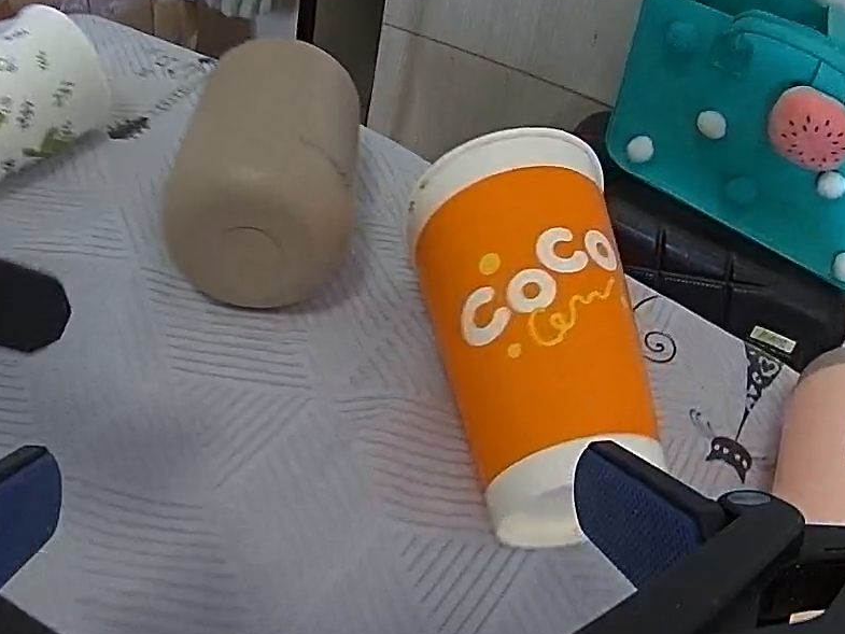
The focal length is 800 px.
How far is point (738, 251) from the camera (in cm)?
67.3
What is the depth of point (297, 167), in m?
0.291
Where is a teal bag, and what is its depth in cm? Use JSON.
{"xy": [799, 124], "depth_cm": 54.7}
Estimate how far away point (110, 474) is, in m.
0.264
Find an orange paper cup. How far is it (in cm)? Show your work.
Pixel: (511, 241)
Endpoints: (443, 358), (633, 315)
Span in pixels = √((633 − 443)² + (358 − 315)²) = 195 px
Physical span ≈ 6.8 cm
Distance from the camera = focal length × physical span ÷ span in pixels = 800 × 6.8 ÷ 195 = 27.9 cm
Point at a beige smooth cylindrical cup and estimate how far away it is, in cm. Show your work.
Pixel: (261, 183)
Endpoints: (171, 167), (353, 178)
Span in pixels = √((353 − 171)² + (178 − 167)²) = 182 px
Physical span ≈ 7.0 cm
Distance from the camera = focal length × physical span ÷ span in pixels = 800 × 7.0 ÷ 182 = 30.8 cm
